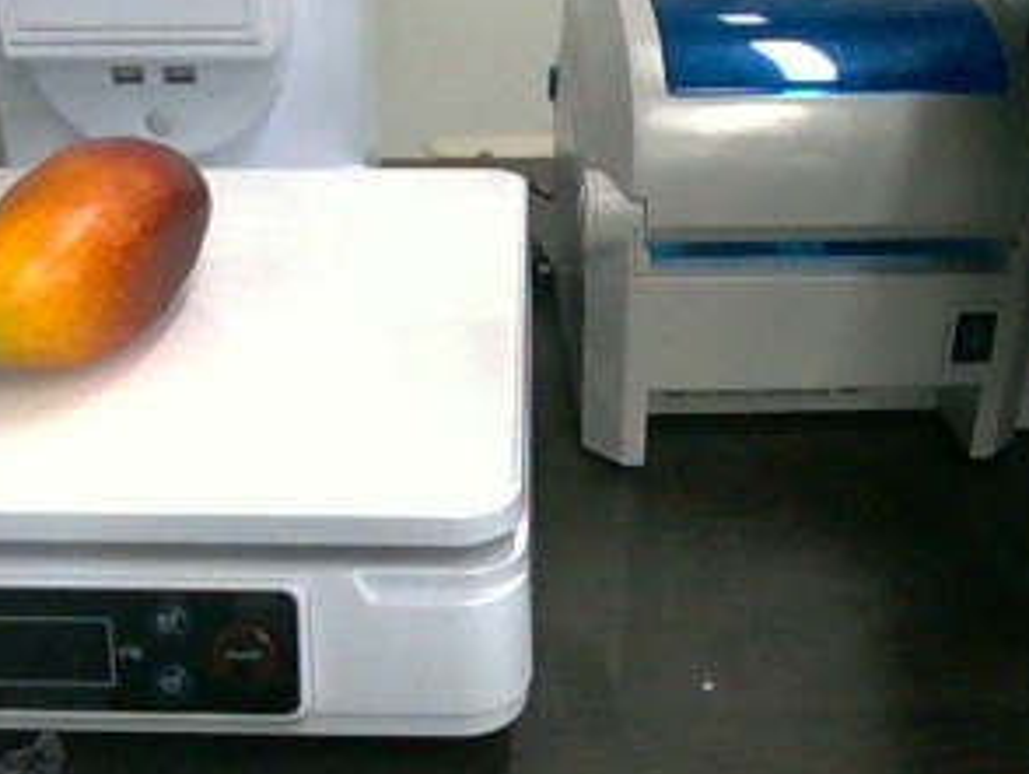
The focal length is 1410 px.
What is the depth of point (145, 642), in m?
0.380
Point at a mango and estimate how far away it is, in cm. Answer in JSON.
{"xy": [82, 260], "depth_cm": 42.0}
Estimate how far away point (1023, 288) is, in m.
0.526
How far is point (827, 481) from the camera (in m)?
0.556
